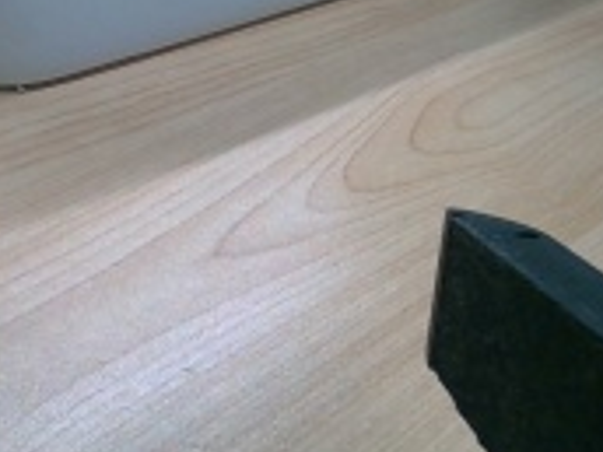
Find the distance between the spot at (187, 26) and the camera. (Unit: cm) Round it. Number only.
22
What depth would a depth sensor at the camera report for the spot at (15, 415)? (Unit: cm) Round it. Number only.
13
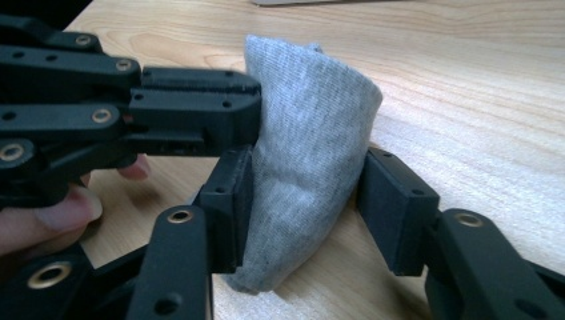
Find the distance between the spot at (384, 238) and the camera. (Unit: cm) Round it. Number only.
8
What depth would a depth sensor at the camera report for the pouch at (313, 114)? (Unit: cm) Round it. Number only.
8
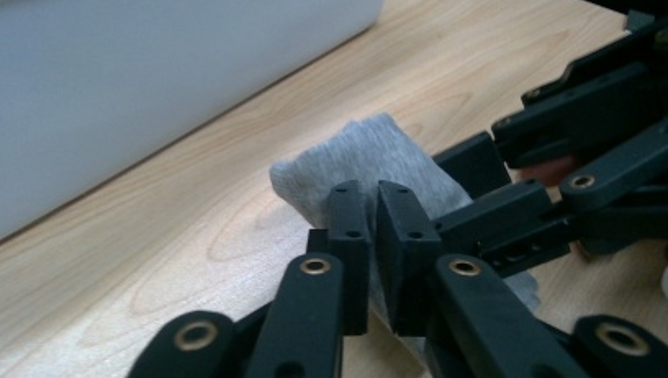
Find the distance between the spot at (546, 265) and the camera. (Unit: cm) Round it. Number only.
14
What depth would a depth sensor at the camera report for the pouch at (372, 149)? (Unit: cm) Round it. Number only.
10
